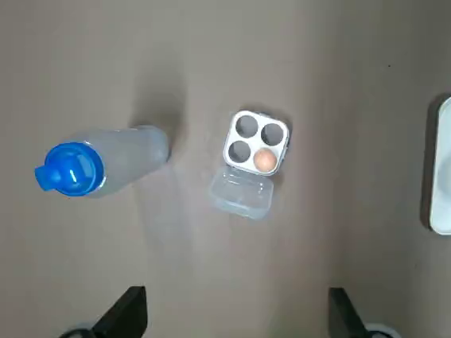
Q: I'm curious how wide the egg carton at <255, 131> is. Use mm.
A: 108 mm.
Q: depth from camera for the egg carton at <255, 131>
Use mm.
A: 560 mm.
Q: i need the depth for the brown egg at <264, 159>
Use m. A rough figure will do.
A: 0.54 m.
